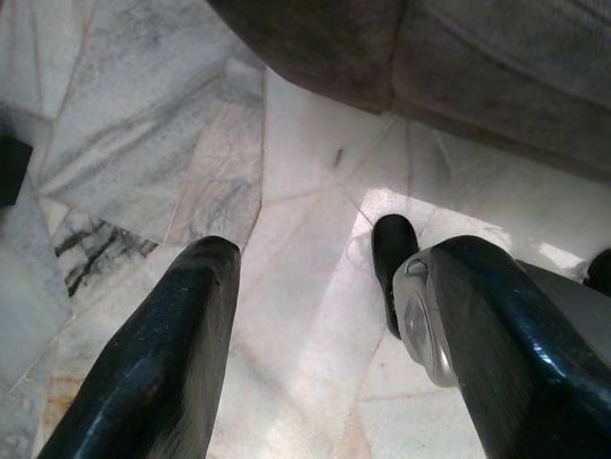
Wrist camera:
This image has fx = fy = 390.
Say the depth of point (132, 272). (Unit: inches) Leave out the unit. 26.6
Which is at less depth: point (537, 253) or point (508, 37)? point (508, 37)
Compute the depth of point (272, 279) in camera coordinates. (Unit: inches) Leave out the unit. 25.0
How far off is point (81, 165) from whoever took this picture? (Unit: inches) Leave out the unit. 27.6
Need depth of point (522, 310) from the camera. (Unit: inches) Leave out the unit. 2.5
